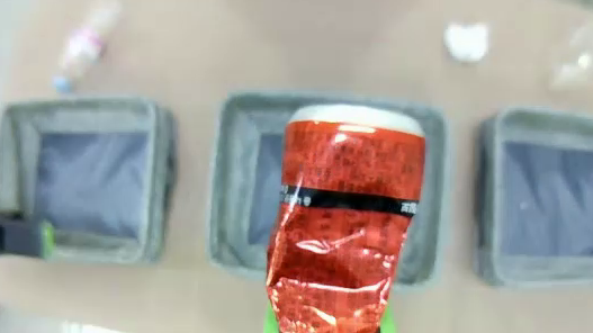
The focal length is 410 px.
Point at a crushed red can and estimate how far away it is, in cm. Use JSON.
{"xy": [352, 167], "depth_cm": 12.8}
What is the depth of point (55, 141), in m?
0.594
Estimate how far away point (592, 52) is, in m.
0.517
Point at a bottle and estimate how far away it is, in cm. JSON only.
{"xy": [86, 45], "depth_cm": 55.8}
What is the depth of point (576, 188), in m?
0.523
